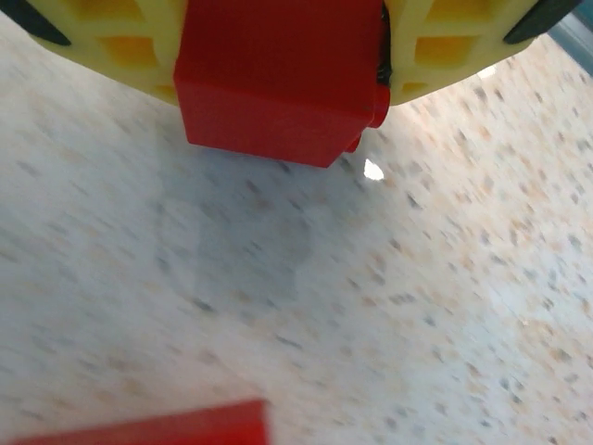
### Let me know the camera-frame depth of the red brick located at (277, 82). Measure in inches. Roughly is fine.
3

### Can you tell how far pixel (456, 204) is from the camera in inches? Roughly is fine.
4

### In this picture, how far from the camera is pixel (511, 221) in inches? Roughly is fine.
4

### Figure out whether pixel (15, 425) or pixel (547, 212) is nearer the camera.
pixel (15, 425)

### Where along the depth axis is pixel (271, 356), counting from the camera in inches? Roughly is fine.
4

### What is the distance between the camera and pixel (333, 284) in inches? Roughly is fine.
4

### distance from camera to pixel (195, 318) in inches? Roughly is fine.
4

